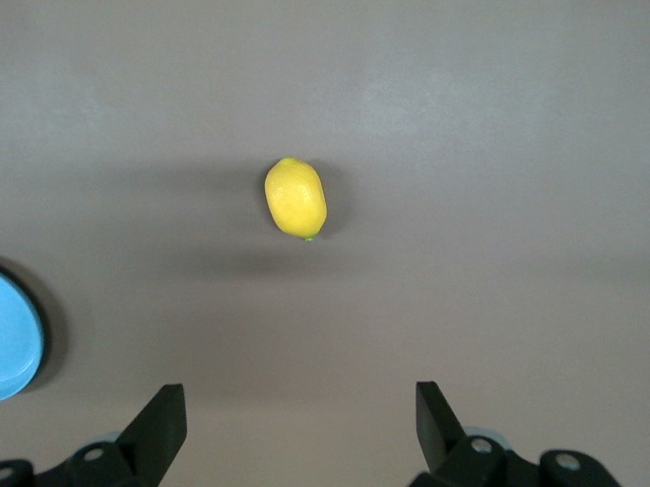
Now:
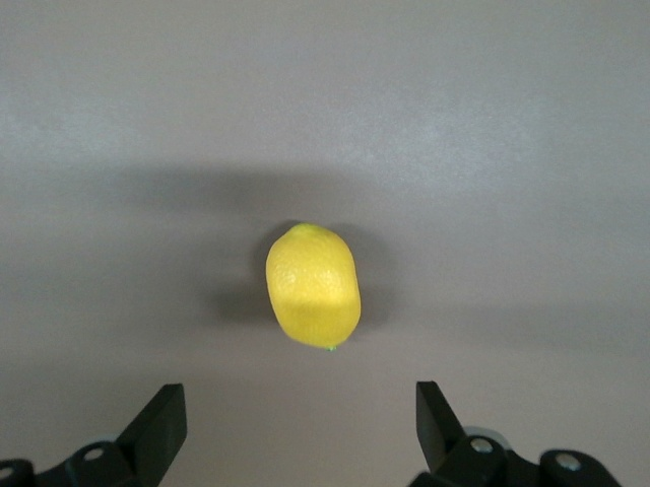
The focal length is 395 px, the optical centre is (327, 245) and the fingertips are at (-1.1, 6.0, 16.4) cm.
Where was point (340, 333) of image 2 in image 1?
[313, 224]
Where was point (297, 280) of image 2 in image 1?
[284, 190]
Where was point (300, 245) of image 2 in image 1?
[284, 169]
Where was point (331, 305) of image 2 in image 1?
[305, 205]
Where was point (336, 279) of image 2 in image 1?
[307, 188]
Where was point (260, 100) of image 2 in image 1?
[254, 80]
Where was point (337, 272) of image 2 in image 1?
[308, 184]
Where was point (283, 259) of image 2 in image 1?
[275, 178]
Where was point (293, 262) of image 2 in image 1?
[280, 179]
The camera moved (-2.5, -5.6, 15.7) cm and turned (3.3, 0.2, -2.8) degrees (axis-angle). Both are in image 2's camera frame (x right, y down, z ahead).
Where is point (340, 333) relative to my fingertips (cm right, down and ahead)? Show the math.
Match in image 1: (313, 224)
Lens distortion: small
With the camera's turn undone = (313, 224) rotated by (-3.3, -0.2, 2.8) degrees = (312, 246)
Shift in y = 246 − 333 = -87 px
Pixels from centre = 246 − 245 = 1 px
Depth = (focal length × move down − pixels from centre × move ahead) ÷ shift = (395 × (-5.6) − 1 × 15.7) ÷ (-87) = (-2212 − 15.7) ÷ (-87) = -2227.7 ÷ (-87) = 25.6 cm
Right of the camera = (x − centre x) × depth ÷ focal length = (340 − 327) × 25.6 ÷ 395 = 0.8 cm
Down from the camera = (y − centre y) × depth ÷ focal length = (333 − 245) × 25.6 ÷ 395 = 5.7 cm
From the fingertips = (right, down, depth) − fingertips = (0.8, 5.7, 25.6) − (-1.1, 6.0, 16.4) = (1.9, -0.3, 9.2) cm
Between the fingers? no
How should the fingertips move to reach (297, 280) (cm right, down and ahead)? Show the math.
Match in image 1: (284, 190)
Lens distortion: small
With the camera's turn undone = (284, 190) rotated by (-3.3, -0.2, 2.8) degrees = (285, 211)
Shift in y = 211 − 280 = -69 px
Pixels from centre = 211 − 245 = -34 px
Depth = (focal length × move down − pixels from centre × move ahead) ÷ shift = (395 × (-5.6) − (-34) × 15.7) ÷ (-69) = (-2212 − (-533.8)) ÷ (-69) = -1678.2 ÷ (-69) = 24.3 cm
Right of the camera = (x − centre x) × depth ÷ focal length = (297 − 327) × 24.3 ÷ 395 = -1.8 cm
Down from the camera = (y − centre y) × depth ÷ focal length = (280 − 245) × 24.3 ÷ 395 = 2.2 cm
From the fingertips = (right, down, depth) − fingertips = (-1.8, 2.2, 24.3) − (-1.1, 6.0, 16.4) = (-0.7, -3.8, 7.9) cm
Between the fingers? no
